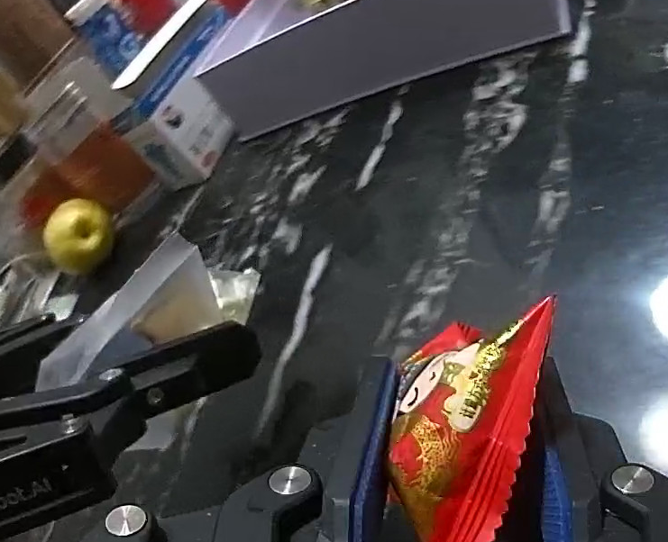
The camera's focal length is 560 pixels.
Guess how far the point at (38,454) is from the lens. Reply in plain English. Looking through the camera, the point at (38,454) is about 105 millimeters away.
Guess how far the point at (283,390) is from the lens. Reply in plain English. Looking through the camera, the point at (283,390) is about 213 millimeters away.
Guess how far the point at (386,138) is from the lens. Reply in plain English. Looking through the camera, the point at (386,138) is about 274 millimeters away.
